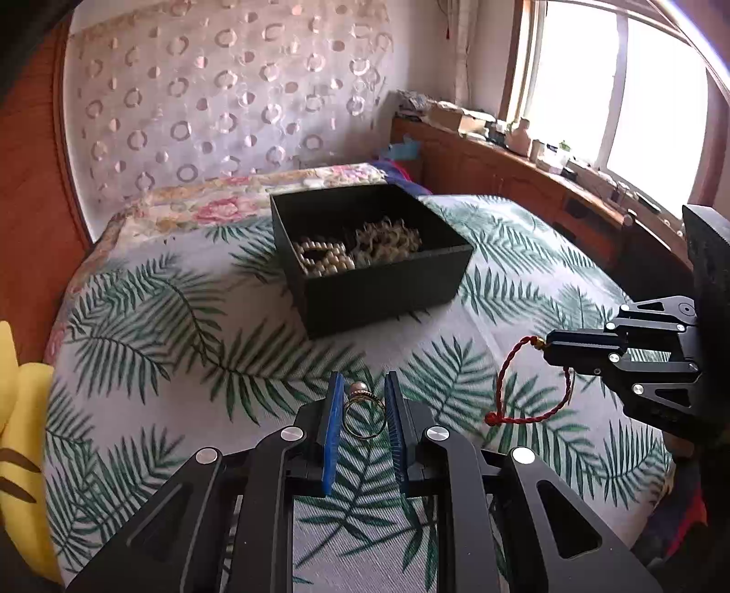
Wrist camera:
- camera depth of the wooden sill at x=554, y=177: 1018 millimeters.
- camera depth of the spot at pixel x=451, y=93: 1570 millimeters.
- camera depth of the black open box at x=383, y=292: 183 millimeters.
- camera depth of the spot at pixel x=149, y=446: 118 millimeters.
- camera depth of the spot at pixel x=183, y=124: 1237 millimeters.
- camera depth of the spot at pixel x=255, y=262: 247 millimeters.
